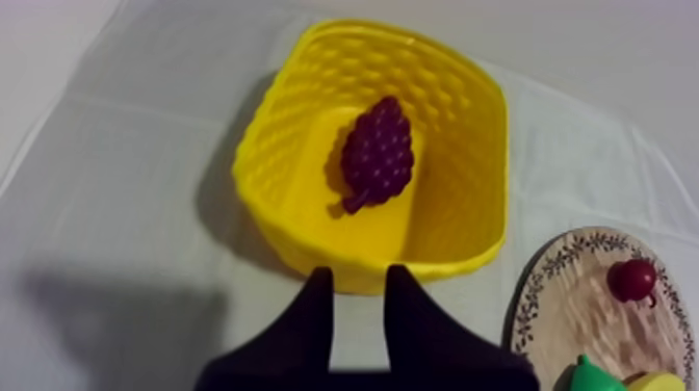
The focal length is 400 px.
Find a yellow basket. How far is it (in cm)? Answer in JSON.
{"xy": [292, 187], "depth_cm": 37.3}
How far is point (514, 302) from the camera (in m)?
0.370
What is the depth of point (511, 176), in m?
0.446
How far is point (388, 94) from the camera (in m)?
0.419
